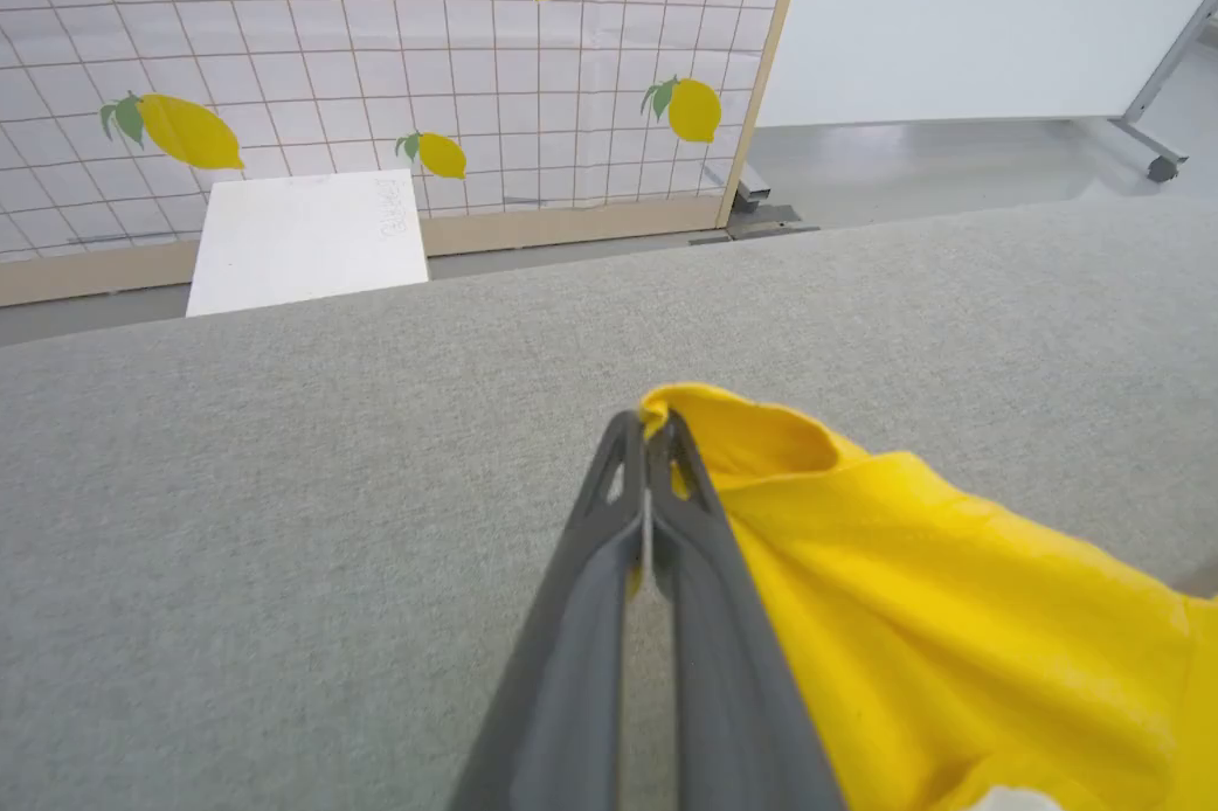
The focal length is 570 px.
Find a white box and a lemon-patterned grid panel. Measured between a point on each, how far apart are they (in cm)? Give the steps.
White box: at (309, 238), depth: about 60.5 cm
Lemon-patterned grid panel: at (350, 69), depth: about 59.4 cm
Gap in the image plane: about 18.5 cm
Depth gap = 60.5 - 59.4 = 1.1 cm
Total distance = sqrt(gap in the image plane^2 + depth gap^2) = sqrt(18.5^2 + 1.1^2) = 18.5 cm
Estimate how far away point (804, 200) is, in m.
1.03
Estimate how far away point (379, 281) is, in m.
0.57
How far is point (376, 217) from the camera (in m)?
0.64
